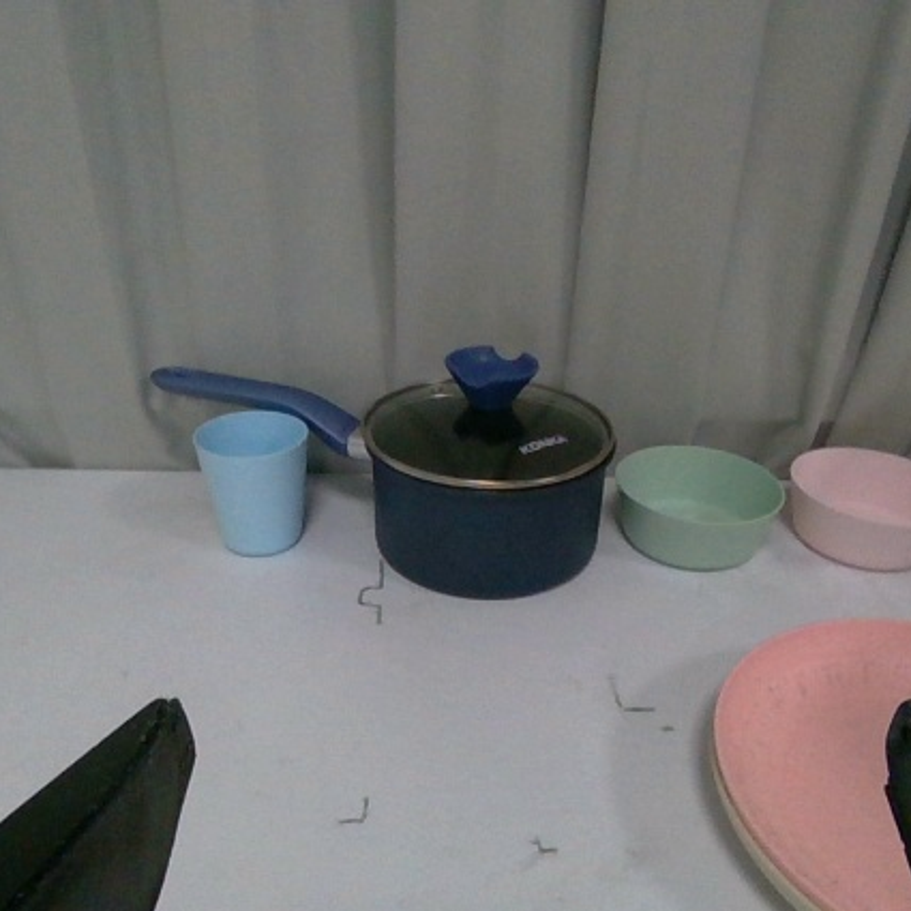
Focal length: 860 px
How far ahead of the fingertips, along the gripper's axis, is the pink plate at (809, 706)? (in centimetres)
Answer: 27.2 centimetres along the approach axis.
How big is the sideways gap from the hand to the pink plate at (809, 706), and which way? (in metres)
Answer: Maybe 0.189 metres right.
